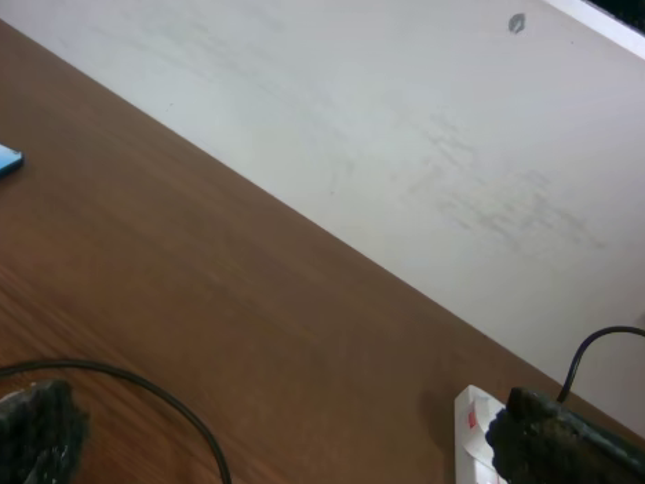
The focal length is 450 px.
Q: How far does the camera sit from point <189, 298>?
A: Around 0.372 meters.
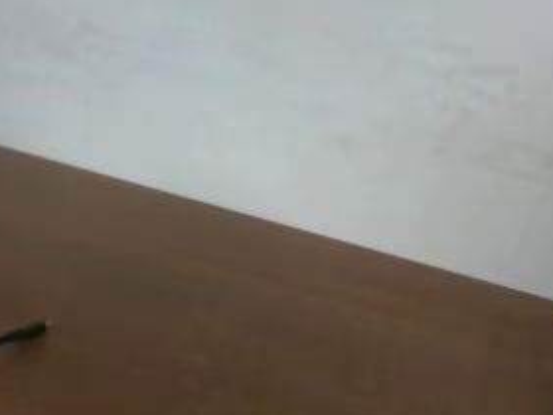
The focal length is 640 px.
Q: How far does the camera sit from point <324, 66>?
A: Around 0.594 meters.
